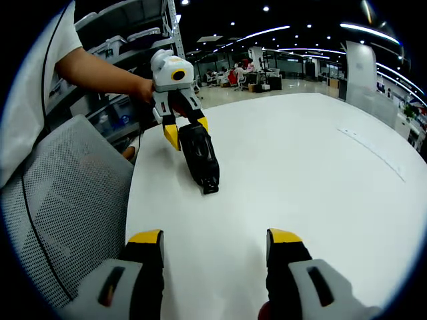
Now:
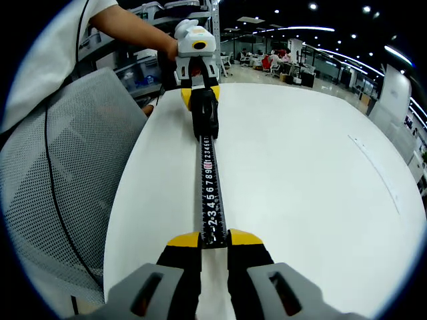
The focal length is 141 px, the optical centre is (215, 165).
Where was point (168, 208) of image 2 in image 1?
[191, 267]
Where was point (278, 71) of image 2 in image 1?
[246, 83]
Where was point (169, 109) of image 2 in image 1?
[154, 150]
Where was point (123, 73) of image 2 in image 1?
[97, 117]
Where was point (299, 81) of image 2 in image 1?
[268, 87]
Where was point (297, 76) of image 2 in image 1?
[265, 82]
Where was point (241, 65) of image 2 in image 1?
[209, 85]
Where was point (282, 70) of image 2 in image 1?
[249, 80]
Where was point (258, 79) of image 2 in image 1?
[228, 96]
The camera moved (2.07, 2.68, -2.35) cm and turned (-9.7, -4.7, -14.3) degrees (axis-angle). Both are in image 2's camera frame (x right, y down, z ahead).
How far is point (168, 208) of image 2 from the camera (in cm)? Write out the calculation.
In image 1: (191, 267)
Lens distortion: too large to triangulate
Depth by eye ≈ 16.7 cm
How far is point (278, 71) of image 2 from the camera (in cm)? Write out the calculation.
In image 1: (246, 83)
Lens distortion: too large to triangulate
Depth by eye ≈ 362.4 cm
